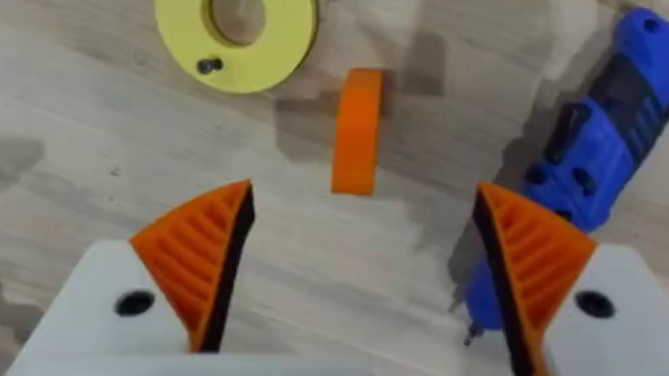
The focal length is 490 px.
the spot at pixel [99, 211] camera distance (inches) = 13.9
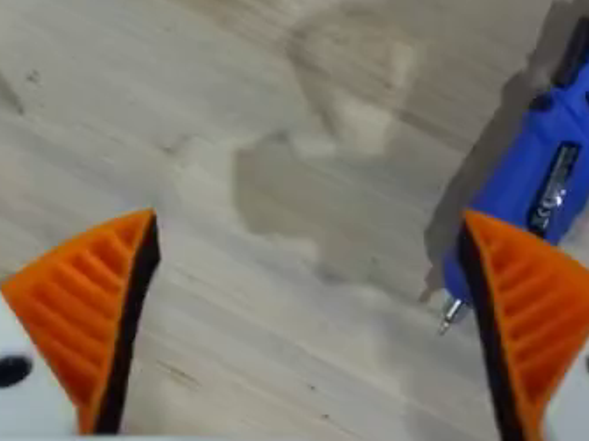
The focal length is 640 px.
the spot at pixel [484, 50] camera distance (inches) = 12.9
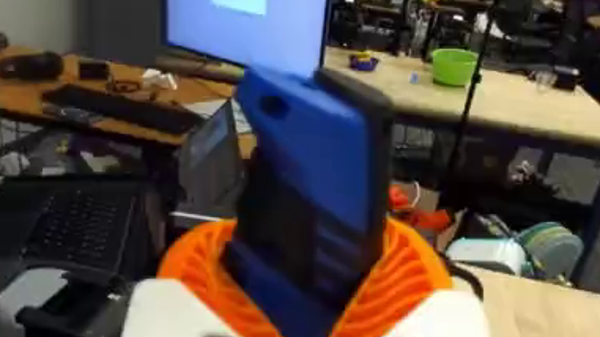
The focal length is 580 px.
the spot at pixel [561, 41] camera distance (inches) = 262.2
